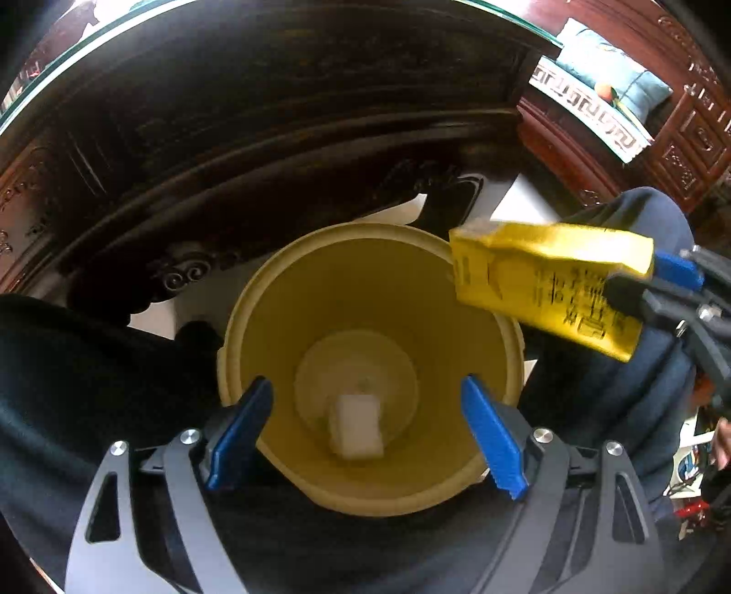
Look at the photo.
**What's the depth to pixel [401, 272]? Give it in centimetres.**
35.7

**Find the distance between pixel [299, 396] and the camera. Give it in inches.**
17.1

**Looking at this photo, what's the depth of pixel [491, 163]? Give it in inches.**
13.4

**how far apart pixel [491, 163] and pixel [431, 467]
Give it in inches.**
15.8

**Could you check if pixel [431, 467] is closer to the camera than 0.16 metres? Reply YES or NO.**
NO

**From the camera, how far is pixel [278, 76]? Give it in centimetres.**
14.3

